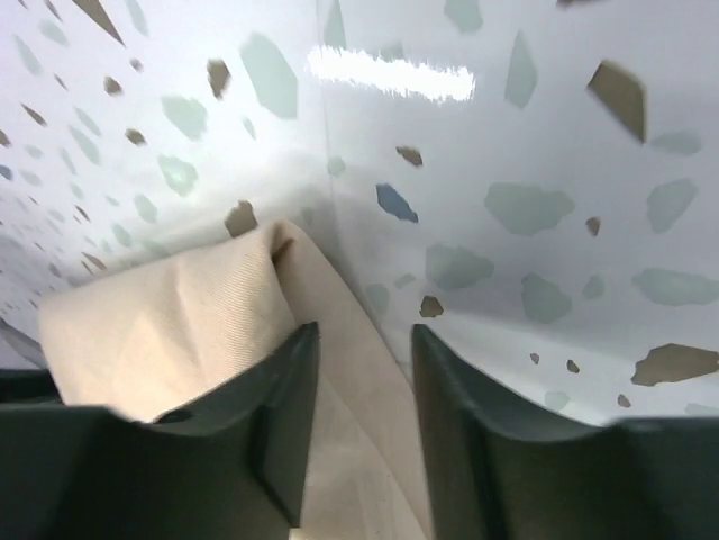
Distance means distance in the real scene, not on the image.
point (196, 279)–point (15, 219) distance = 25 cm
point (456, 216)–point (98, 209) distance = 21 cm
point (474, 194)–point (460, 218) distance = 1 cm
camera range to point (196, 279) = 16 cm
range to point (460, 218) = 13 cm
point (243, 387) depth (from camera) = 9 cm
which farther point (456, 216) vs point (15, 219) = point (15, 219)
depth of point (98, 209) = 24 cm
